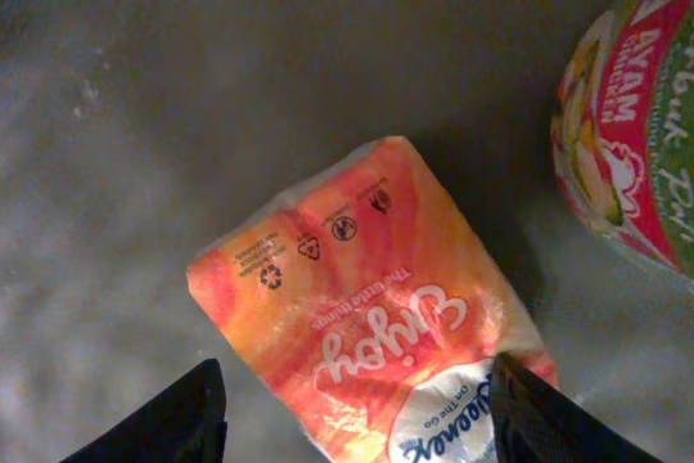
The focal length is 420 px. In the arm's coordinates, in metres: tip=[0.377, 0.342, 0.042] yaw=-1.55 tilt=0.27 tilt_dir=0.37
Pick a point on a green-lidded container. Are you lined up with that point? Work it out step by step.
Green-lidded container: pixel (662, 115)
Spot straight below the gripper: (355, 379)
Gap right in the image: about 0.043 m
Gap up in the image: about 0.057 m
Image right, in the arm's axes = (cos(yaw), sin(yaw)) = (cos(-1.55), sin(-1.55)) = (0.021, -1.000)
Image up, in the arm's axes = (-sin(yaw), cos(yaw)) = (1.000, 0.021)
Move = gap right * image right + gap up * image up = 0.043 * (0.021, -1.000) + 0.057 * (1.000, 0.021) = (0.058, -0.042) m
Goal = tip + move = (0.377, 0.342) + (0.058, -0.042) = (0.435, 0.300) m
Distance to move = sqrt(0.058^2 + (-0.042)^2) = 0.072 m
Lined up (within 0.02 m)? 0.072 >= 0.02, so no
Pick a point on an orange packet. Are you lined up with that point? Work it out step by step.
Orange packet: pixel (351, 290)
Spot straight below the gripper: (355, 379)
Gap right in the image: about -0.001 m
Gap up in the image: about 0.023 m
Image right, in the arm's axes = (cos(yaw), sin(yaw)) = (cos(-1.55), sin(-1.55)) = (0.021, -1.000)
Image up, in the arm's axes = (-sin(yaw), cos(yaw)) = (1.000, 0.021)
Move = gap right * image right + gap up * image up = -0.001 * (0.021, -1.000) + 0.023 * (1.000, 0.021) = (0.023, 0.001) m
Goal = tip + move = (0.377, 0.342) + (0.023, 0.001) = (0.400, 0.343) m
Distance to move = sqrt(0.023^2 + 0.001^2) = 0.023 m
Lined up (within 0.02 m)? 0.023 >= 0.02, so no
